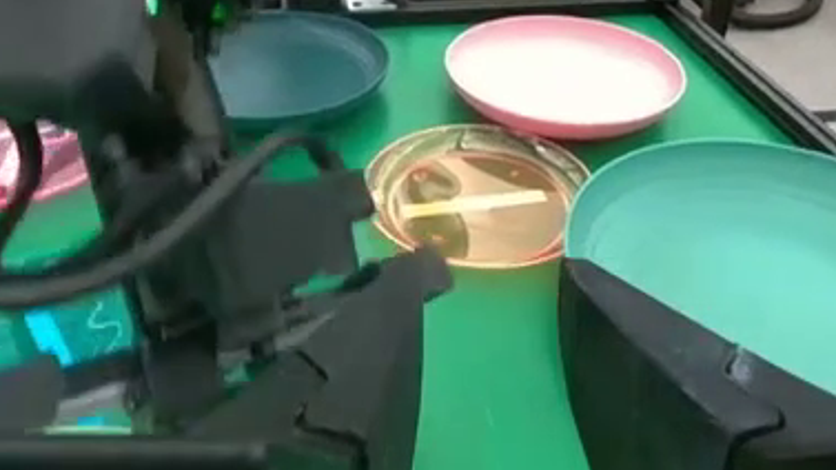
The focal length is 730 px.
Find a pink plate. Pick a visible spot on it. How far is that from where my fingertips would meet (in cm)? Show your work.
Where the fingertips would meet: at (488, 289), depth ≈ 10.9 cm
Pink plate: at (564, 78), depth ≈ 62.9 cm
Forward = object depth - fingertip depth = 62.9 - 10.9 = 52.0 cm
Right of the fingertips ≈ 11.6 cm
Down from the fingertips ≈ -9.5 cm
Distance = sqrt(forward^2 + right^2 + down^2) = sqrt(52.0^2 + 11.6^2 + (-9.5)^2) = 54.1 cm
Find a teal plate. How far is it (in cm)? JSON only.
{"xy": [772, 238], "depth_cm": 44.4}
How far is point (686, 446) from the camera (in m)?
0.066
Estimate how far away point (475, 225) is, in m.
0.462
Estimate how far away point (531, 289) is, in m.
0.419
